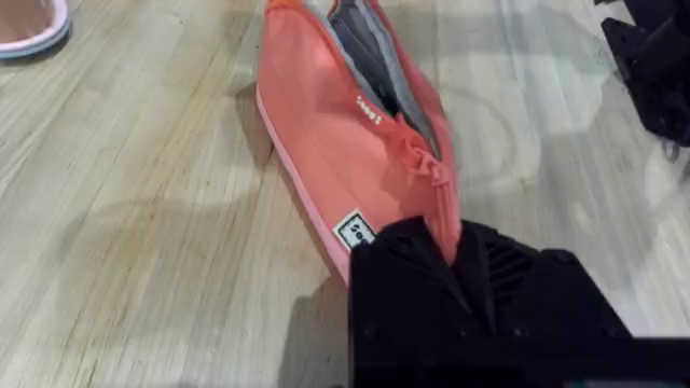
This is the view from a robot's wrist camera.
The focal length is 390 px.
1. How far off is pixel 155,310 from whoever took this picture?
21.0 centimetres
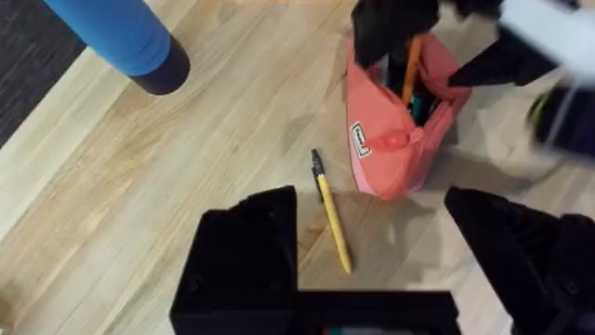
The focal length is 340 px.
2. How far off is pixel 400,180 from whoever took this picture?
33.1 centimetres
